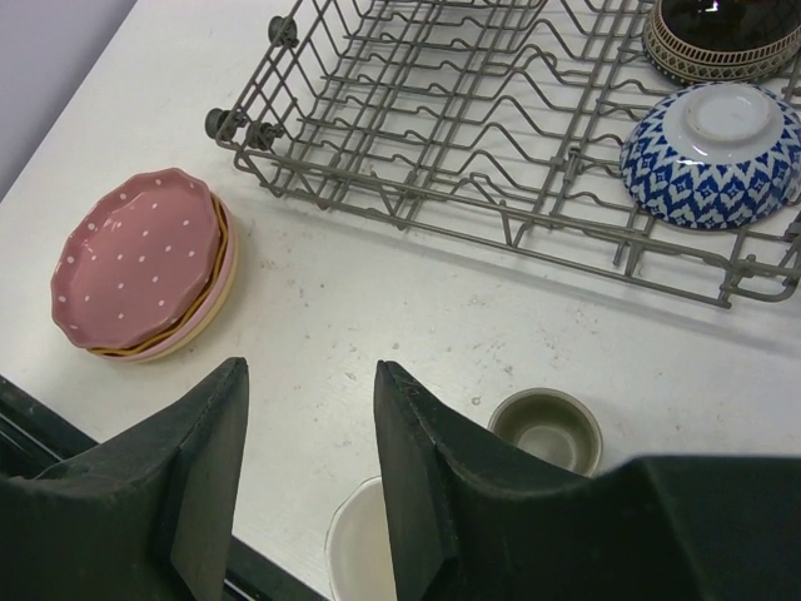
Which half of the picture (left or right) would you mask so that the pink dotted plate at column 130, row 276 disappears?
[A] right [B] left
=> B
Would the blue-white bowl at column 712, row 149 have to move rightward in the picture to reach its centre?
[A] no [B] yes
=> A
